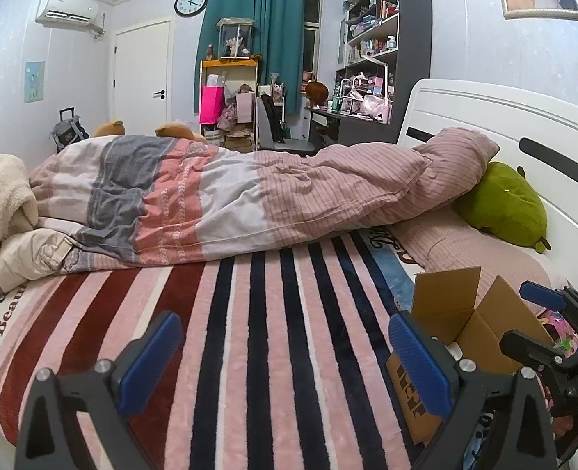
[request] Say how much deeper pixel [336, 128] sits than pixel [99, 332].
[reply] Approximately 1205 mm.
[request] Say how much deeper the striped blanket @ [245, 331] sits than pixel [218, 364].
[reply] Approximately 63 mm.
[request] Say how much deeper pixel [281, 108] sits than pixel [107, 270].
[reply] Approximately 1960 mm.
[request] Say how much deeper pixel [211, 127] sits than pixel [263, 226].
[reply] Approximately 1873 mm.
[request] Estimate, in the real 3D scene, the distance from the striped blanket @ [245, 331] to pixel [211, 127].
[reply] Approximately 2542 mm.
